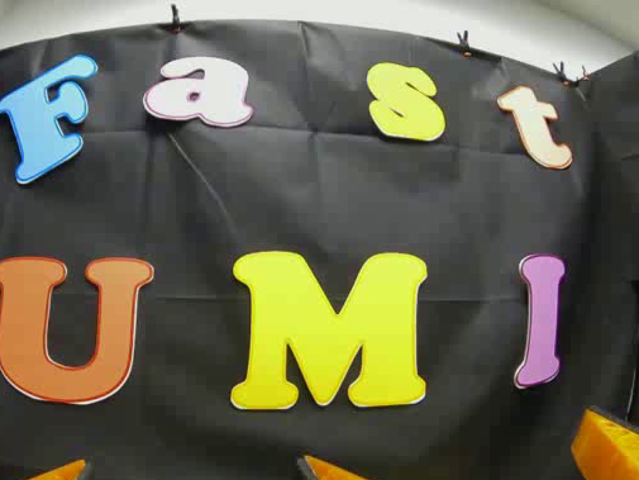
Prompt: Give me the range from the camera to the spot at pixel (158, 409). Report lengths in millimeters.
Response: Maybe 546 mm.

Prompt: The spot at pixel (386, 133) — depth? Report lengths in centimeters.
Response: Depth: 84.8 cm.

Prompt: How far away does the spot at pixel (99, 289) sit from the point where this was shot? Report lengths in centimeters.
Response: 58.4 cm from the camera.

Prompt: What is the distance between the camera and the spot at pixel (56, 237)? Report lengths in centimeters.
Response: The camera is 60.6 cm from the spot at pixel (56, 237).

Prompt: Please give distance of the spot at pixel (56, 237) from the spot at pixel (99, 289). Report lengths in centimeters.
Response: Somewhere around 14.7 cm.

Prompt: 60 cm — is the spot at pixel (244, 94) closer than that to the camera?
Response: no

